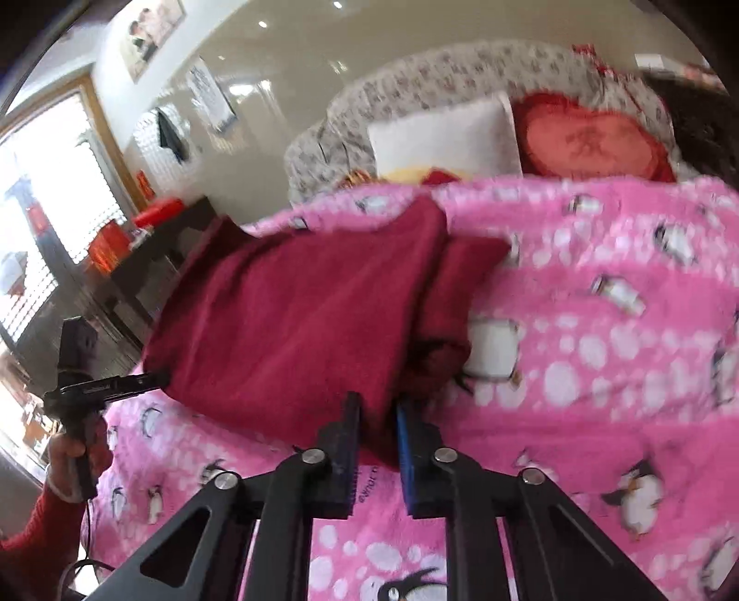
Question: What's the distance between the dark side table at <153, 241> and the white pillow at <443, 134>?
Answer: About 1.580 m.

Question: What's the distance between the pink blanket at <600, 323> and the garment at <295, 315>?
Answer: About 0.209 m.

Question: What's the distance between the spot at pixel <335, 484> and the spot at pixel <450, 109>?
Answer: About 0.818 m.

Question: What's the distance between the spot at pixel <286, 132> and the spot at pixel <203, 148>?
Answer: About 0.655 m.

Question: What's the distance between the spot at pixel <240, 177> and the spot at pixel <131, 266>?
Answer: About 0.797 m.

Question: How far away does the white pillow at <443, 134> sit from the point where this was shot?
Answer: About 0.558 m.

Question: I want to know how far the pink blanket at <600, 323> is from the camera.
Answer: About 0.124 m.

